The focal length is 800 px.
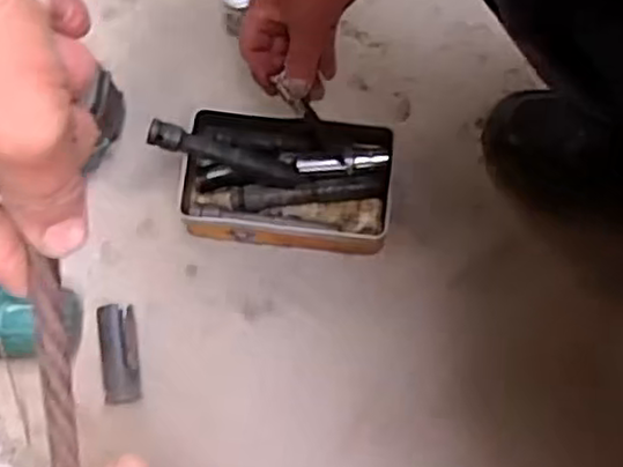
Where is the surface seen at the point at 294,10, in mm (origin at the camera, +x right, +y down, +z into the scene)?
(-12, -160, 575)

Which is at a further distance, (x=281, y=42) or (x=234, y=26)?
(x=234, y=26)

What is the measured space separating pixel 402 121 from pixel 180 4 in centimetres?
23.3

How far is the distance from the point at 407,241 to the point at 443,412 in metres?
0.14

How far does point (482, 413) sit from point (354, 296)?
140 millimetres

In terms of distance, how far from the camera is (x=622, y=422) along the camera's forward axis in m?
0.63

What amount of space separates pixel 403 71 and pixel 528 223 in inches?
6.95

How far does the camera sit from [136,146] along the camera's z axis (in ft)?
2.32

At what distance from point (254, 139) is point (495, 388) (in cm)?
28.7

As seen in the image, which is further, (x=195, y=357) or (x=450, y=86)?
(x=450, y=86)

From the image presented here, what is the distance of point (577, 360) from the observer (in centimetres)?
64.8

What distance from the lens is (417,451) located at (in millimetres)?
627

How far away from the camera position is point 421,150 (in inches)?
27.68

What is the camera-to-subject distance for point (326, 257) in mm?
675

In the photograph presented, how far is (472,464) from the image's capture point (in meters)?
0.62

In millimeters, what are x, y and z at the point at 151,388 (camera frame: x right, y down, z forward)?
(-128, 124, 640)

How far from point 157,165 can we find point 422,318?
265mm

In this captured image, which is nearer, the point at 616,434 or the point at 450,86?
the point at 616,434

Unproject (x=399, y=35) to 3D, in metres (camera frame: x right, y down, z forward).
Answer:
(0.080, -0.181, 0.731)

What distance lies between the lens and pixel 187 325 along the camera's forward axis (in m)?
0.66

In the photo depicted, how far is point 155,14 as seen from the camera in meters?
0.73
